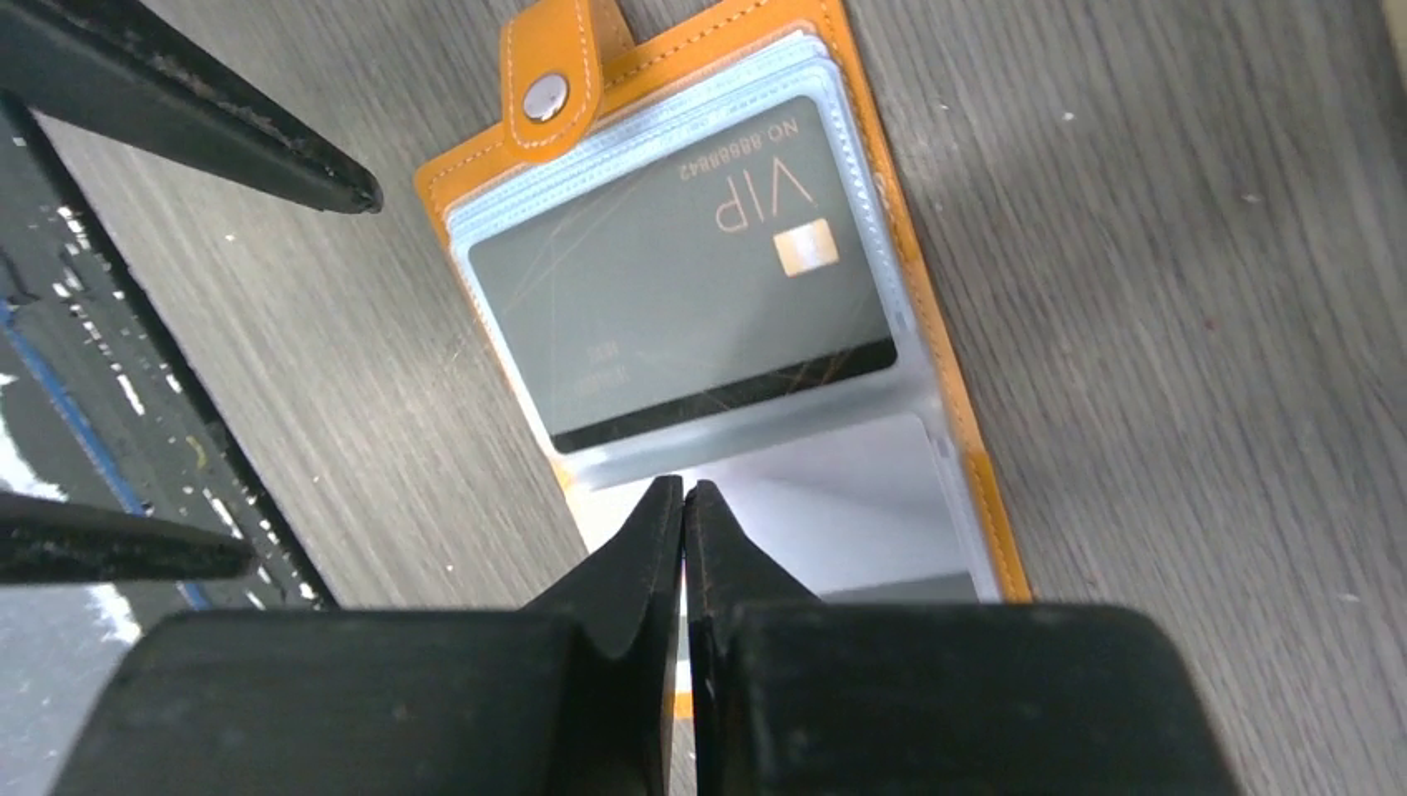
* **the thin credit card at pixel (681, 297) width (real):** 5.2 centimetres
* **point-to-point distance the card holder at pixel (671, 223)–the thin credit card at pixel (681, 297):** 1.5 centimetres
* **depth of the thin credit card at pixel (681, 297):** 14.9 centimetres
